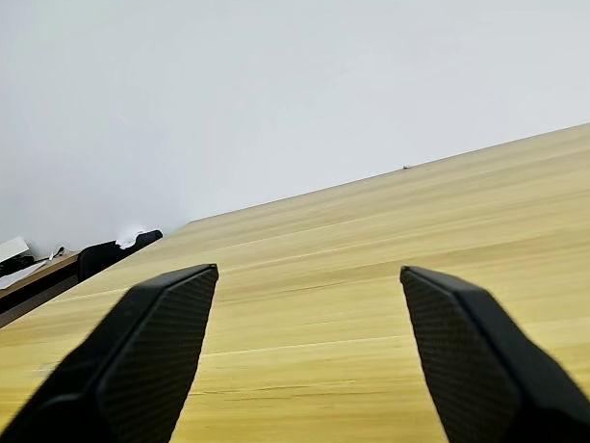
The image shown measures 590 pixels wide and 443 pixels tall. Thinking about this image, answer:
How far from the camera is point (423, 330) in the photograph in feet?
0.266

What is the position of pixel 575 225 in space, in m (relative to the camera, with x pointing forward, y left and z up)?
(0.283, -0.277, -0.004)

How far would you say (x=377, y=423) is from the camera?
14.5cm

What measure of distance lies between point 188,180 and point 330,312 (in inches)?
27.25

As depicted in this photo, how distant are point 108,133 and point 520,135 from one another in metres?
1.016

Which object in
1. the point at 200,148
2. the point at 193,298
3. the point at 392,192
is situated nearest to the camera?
the point at 193,298

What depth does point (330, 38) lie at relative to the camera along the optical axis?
659mm

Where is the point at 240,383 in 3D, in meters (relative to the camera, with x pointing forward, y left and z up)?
(0.196, 0.038, -0.113)

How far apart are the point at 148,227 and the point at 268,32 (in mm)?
613

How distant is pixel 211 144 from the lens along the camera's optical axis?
789mm

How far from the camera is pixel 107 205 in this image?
879 millimetres

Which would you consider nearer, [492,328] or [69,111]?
[492,328]

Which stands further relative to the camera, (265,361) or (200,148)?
(200,148)

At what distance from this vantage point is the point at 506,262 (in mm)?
254

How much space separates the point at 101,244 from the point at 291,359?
83.4 centimetres

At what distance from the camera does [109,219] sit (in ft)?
2.931

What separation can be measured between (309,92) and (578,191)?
1.774ft

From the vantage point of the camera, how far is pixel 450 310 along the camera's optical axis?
65mm

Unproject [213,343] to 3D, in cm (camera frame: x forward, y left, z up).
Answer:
(24.8, 7.1, -10.6)

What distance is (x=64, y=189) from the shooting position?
0.882 metres

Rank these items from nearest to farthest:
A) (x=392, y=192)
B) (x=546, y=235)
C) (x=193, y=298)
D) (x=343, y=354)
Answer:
(x=193, y=298) < (x=343, y=354) < (x=546, y=235) < (x=392, y=192)

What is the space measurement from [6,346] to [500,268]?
1.943 feet

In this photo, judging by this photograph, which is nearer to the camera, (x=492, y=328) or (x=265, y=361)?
(x=492, y=328)
